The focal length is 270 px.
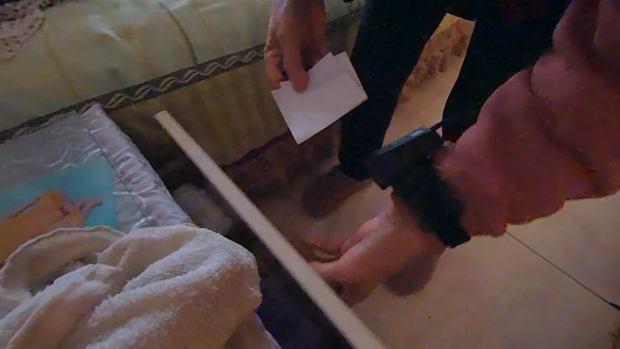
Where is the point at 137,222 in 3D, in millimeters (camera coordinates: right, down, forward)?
(-139, 38, 214)

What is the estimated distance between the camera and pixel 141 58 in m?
0.350

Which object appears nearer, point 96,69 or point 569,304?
point 96,69

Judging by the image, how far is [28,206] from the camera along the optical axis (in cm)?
22.0

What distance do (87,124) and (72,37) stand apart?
146 mm

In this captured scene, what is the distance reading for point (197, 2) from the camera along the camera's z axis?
1.324 ft

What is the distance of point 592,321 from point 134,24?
42.34 inches

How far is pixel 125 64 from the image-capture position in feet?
1.114

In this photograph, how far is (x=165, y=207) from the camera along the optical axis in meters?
0.227

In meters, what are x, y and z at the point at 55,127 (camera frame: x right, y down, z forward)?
(-0.263, -0.049, 0.274)

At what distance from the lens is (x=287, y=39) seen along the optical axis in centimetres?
26.8

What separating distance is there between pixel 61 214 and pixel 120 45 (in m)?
0.242

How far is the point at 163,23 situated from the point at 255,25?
0.132 m

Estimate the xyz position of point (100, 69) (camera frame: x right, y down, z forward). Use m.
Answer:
(-0.257, -0.128, 0.325)

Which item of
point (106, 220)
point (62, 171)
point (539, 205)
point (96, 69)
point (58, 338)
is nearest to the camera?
point (58, 338)

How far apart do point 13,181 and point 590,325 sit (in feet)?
3.406

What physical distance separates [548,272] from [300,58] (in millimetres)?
877

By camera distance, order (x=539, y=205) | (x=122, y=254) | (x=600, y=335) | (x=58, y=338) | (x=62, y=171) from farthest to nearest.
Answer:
1. (x=600, y=335)
2. (x=62, y=171)
3. (x=539, y=205)
4. (x=122, y=254)
5. (x=58, y=338)

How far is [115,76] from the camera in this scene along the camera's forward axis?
0.331 meters

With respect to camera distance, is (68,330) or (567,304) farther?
(567,304)

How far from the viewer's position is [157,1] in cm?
38.8

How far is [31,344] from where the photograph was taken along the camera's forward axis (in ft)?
0.367

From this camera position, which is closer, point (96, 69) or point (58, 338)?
point (58, 338)
